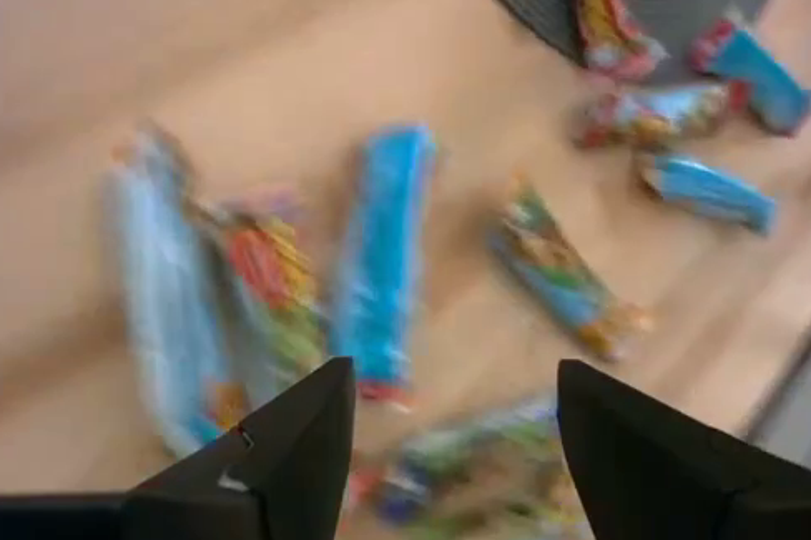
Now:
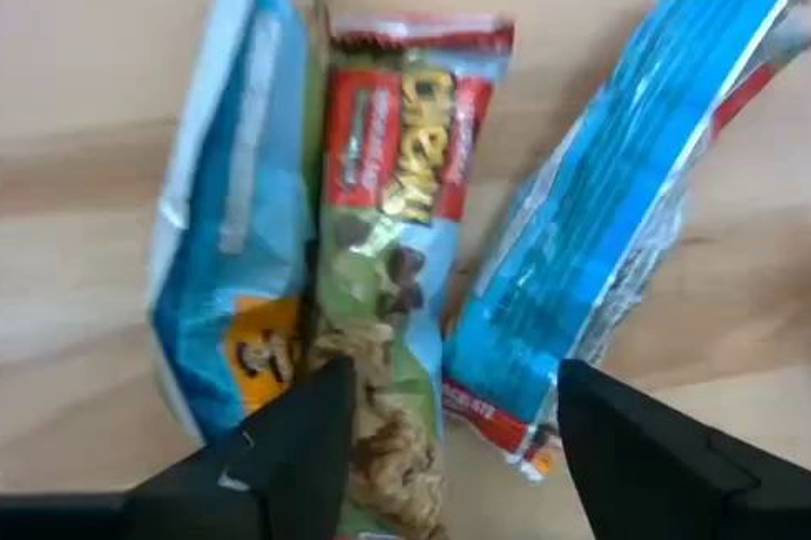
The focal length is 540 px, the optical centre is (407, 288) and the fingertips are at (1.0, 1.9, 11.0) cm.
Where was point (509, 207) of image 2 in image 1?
[334, 267]
